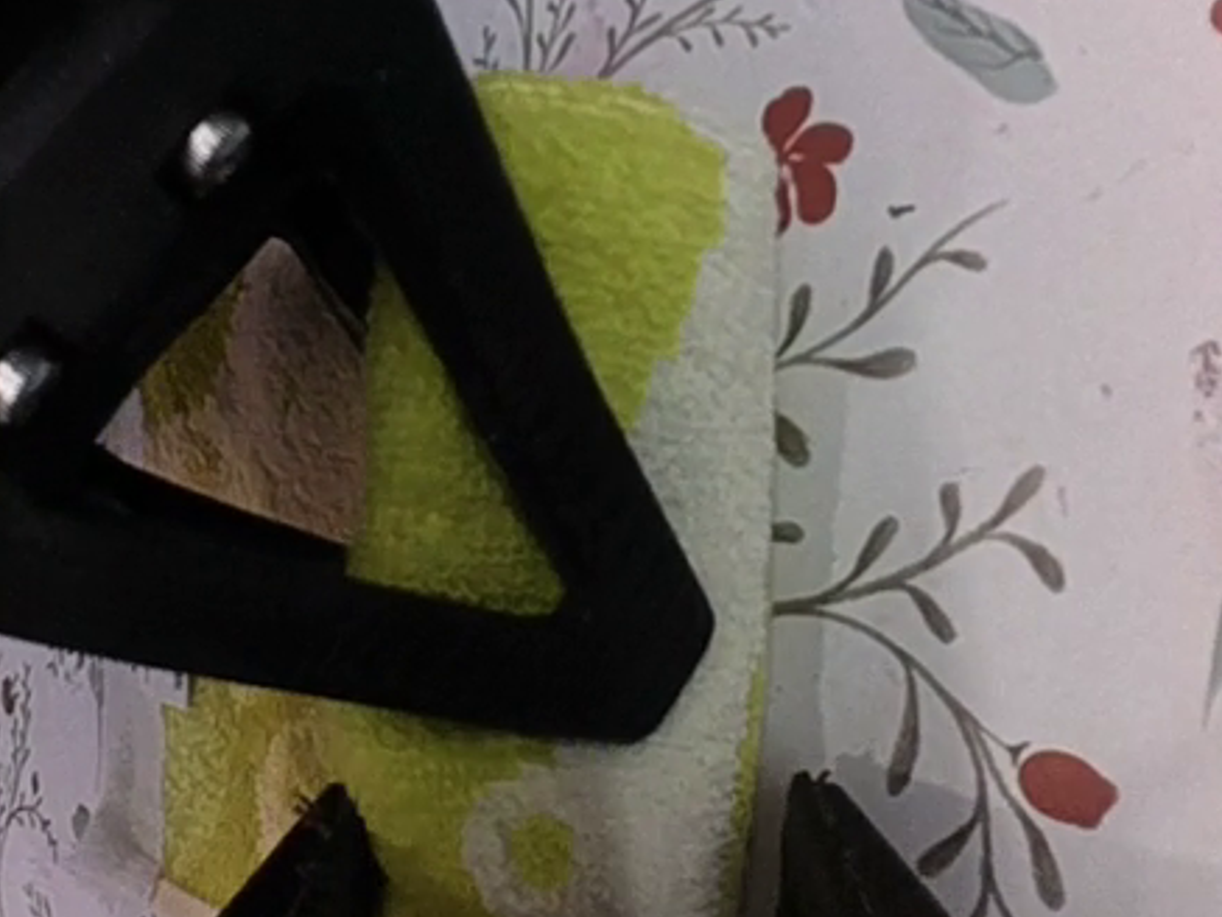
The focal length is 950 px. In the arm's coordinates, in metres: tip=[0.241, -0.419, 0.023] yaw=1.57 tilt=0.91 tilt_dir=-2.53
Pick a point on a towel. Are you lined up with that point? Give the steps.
Towel: at (563, 876)
Going straight down, the gripper lands at: (585, 828)
Error right in the picture ~ 0.007 m (as if seen from straight overhead; perspective puts the point's pixel left of the landing spot)
Error up in the picture ~ -0.002 m
Picture right, in the arm's axes = (cos(yaw), sin(yaw)) = (cos(1.57), sin(1.57)) = (0.001, 1.000)
Picture up, in the arm's axes = (-sin(yaw), cos(yaw)) = (-1.000, 0.001)
Move = error right * picture right + error up * picture up = 0.007 * (0.001, 1.000) + (-0.002) * (-1.000, 0.001) = (0.002, 0.007) m
Target = tip + move = (0.241, -0.419) + (0.002, 0.007) = (0.243, -0.412) m
Distance to move = sqrt(0.002**2 + 0.007**2) = 0.007 m
Lined up (within 0.02 m)? 0.007 < 0.02, so yes
